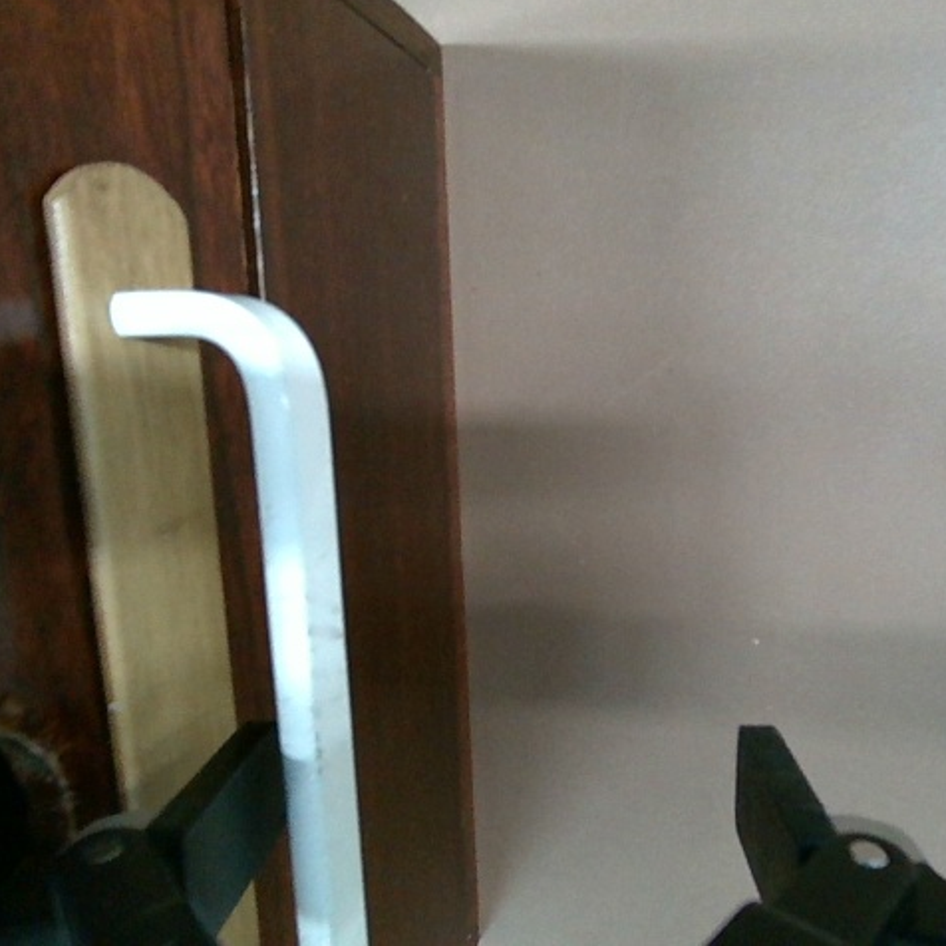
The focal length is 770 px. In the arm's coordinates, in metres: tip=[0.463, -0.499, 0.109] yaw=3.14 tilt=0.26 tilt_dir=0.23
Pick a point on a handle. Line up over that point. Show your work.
Handle: at (271, 354)
Going straight down, the gripper lands at: (610, 605)
Gap right in the picture ~ -0.023 m
Gap up in the picture ~ 0.088 m
Picture right, in the arm's axes = (cos(yaw), sin(yaw)) = (cos(3.14), sin(3.14)) = (-1.000, 0.002)
Picture up, in the arm's axes = (-sin(yaw), cos(yaw)) = (-0.002, -1.000)
Move = gap right * picture right + gap up * picture up = -0.023 * (-1.000, 0.002) + 0.088 * (-0.002, -1.000) = (0.023, -0.088) m
Goal = tip + move = (0.463, -0.499) + (0.023, -0.088) = (0.486, -0.587) m
Distance to move = sqrt(0.023**2 + (-0.088)**2) = 0.091 m
Lined up to begin with (within 0.02 m)? 0.091 >= 0.02, so no
